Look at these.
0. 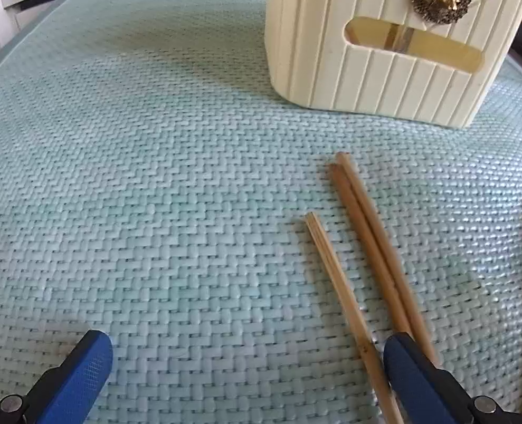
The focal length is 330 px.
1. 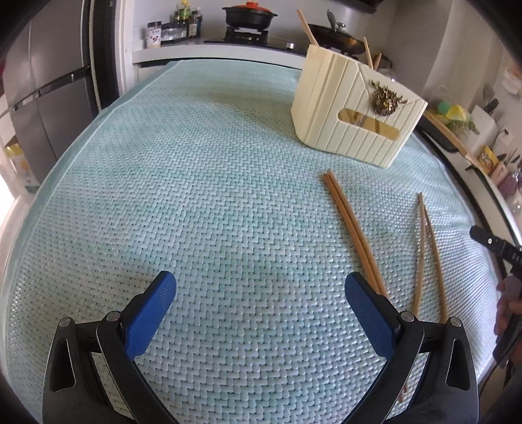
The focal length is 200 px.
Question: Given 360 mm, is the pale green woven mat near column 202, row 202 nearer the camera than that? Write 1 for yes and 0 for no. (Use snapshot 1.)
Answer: 1

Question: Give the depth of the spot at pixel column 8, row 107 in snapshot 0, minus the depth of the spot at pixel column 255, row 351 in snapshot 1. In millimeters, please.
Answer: 99 mm

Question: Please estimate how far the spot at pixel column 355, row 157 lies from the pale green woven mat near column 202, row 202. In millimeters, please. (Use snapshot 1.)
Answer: 209 mm

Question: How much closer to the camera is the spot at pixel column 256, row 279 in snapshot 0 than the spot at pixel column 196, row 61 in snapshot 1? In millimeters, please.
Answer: 355 mm

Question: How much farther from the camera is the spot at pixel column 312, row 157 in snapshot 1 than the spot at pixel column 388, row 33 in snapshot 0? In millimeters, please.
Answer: 78 mm

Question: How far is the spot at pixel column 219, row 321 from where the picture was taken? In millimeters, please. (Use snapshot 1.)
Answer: 112 mm

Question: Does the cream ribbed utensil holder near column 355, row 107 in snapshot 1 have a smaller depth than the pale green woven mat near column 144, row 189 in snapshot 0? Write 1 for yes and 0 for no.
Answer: 0

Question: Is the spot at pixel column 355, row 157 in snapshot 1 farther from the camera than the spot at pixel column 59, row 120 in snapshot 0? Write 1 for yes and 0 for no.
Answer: 1

